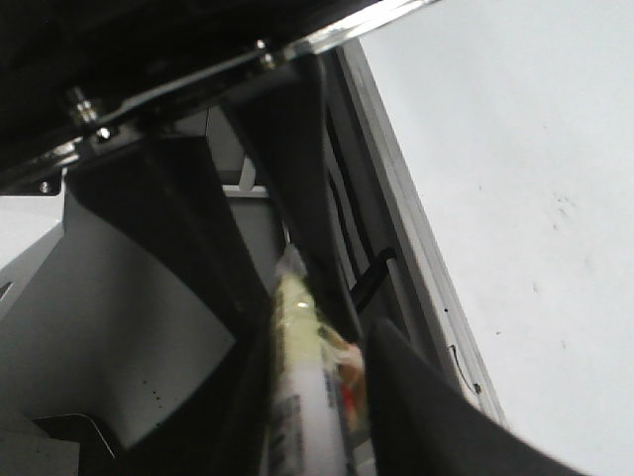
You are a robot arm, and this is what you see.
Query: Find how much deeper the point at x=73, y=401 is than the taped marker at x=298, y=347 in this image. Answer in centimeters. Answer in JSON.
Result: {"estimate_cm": 90.3}
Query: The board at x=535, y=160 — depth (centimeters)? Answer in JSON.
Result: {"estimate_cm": 35.1}
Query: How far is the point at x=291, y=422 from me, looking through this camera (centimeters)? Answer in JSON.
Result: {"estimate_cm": 8.4}
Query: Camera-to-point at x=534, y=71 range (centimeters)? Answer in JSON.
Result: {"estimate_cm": 38.2}
